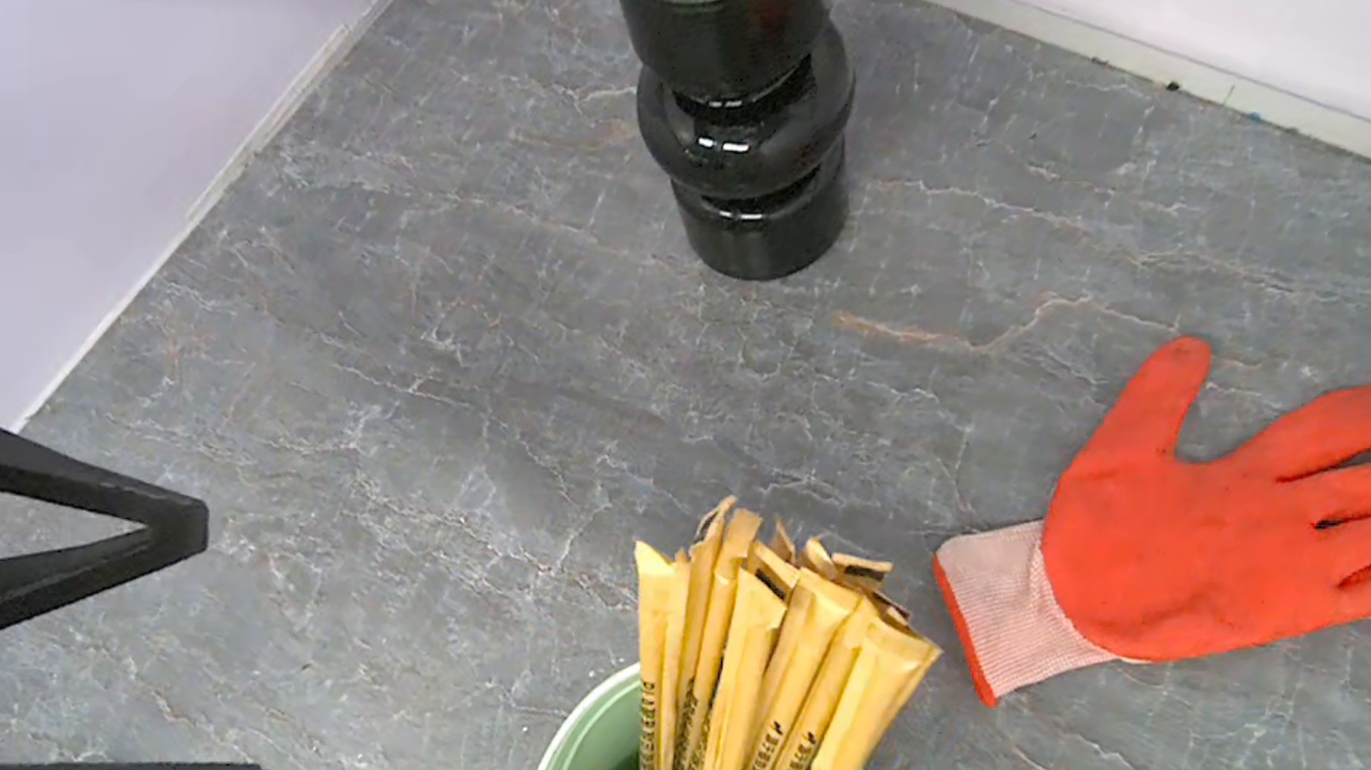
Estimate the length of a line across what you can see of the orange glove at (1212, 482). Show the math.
Actual span ≈ 13.4 cm
Endpoints: (1179, 338), (1250, 646)
Apparent span = sqrt((1250 - 1179)^2 + (646 - 338)^2) = 316 px
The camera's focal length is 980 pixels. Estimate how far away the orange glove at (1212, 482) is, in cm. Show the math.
Distance from the camera = focal length * actual span / apparent span = 980 * 13.4 / 316 = 41.6 cm
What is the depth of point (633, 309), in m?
0.54
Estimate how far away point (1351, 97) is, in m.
0.47
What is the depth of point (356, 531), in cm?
52.8
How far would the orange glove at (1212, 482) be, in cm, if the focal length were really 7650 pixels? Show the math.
Distance from the camera = focal length * actual span / apparent span = 7650 * 13.4 / 316 = 324.4 cm
